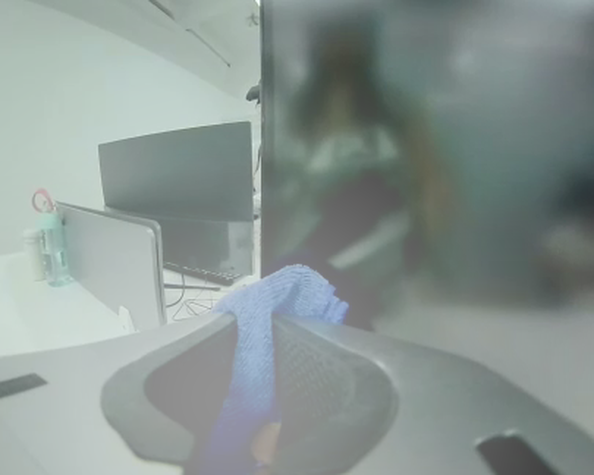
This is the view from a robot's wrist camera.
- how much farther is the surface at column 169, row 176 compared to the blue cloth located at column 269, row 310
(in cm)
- approximately 40cm
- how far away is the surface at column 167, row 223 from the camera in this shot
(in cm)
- approximately 53cm
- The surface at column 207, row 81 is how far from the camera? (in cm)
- approximately 243cm
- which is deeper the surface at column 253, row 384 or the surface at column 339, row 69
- the surface at column 253, row 384
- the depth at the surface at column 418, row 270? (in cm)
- approximately 10cm
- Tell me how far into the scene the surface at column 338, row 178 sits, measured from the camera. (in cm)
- approximately 10cm
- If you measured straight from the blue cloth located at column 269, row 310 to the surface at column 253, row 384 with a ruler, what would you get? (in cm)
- approximately 4cm
